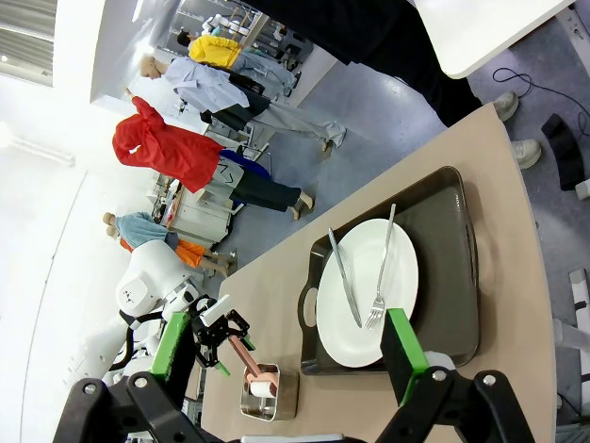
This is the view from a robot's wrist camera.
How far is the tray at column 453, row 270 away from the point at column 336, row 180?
It comes to 2.13 meters.

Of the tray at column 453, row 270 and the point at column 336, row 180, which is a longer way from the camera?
I'd go with the point at column 336, row 180.

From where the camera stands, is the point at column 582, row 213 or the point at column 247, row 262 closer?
The point at column 582, row 213 is nearer.

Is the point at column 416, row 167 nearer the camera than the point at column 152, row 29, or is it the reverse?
Looks like the point at column 416, row 167.

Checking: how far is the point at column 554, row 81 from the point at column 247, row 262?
Around 3.25 meters, point to point.

